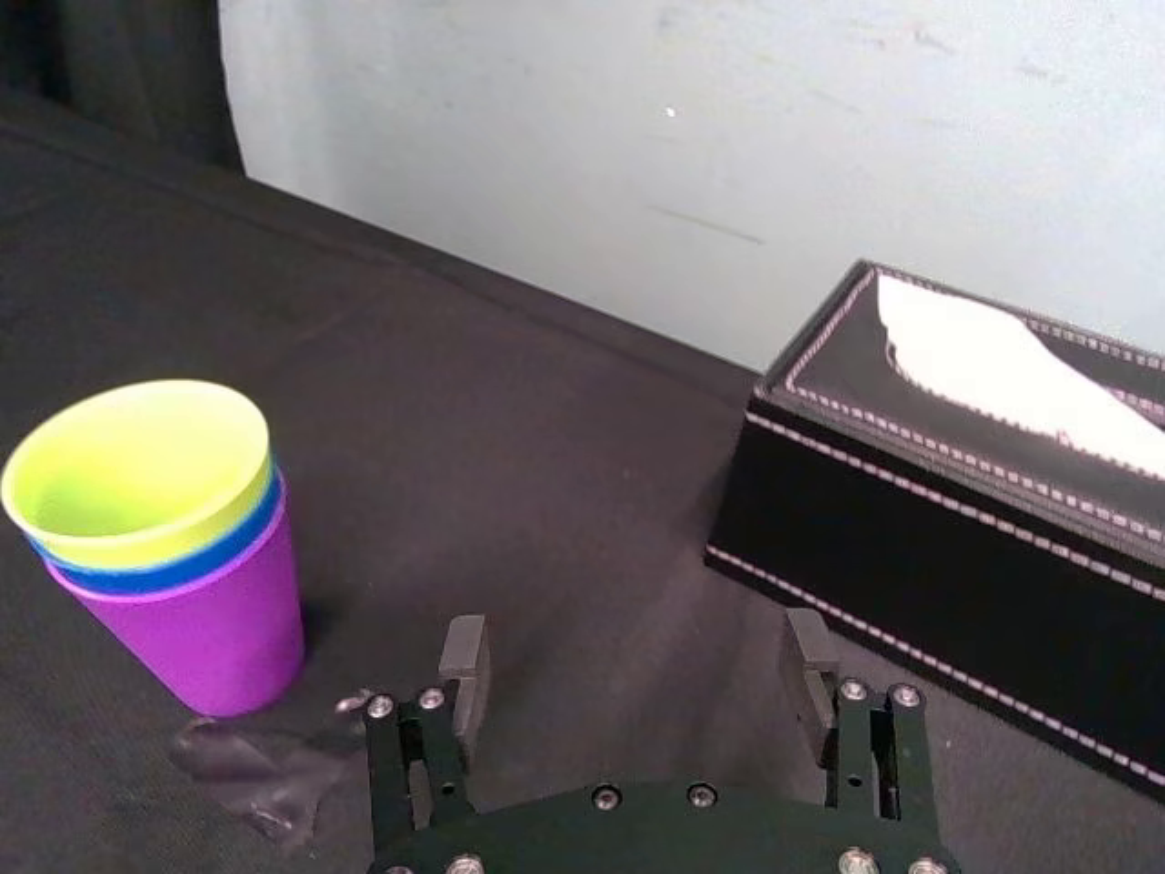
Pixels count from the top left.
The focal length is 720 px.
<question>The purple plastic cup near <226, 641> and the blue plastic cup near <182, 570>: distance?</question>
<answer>37 millimetres</answer>
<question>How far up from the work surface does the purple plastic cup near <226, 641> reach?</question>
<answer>79 millimetres</answer>
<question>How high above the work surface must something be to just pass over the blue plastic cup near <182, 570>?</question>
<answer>89 millimetres</answer>
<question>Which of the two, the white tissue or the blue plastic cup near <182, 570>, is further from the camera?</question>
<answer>The white tissue</answer>
